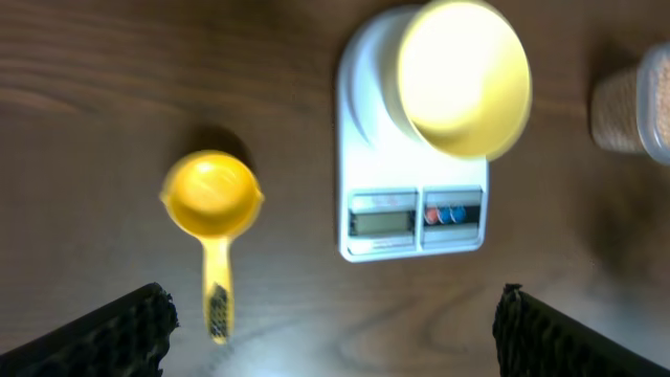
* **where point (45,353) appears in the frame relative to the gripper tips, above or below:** below
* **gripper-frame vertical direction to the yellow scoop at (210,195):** down
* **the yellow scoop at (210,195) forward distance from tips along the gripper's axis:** 0.172 m
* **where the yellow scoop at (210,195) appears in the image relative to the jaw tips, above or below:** above
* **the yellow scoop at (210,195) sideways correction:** left by 0.102 m
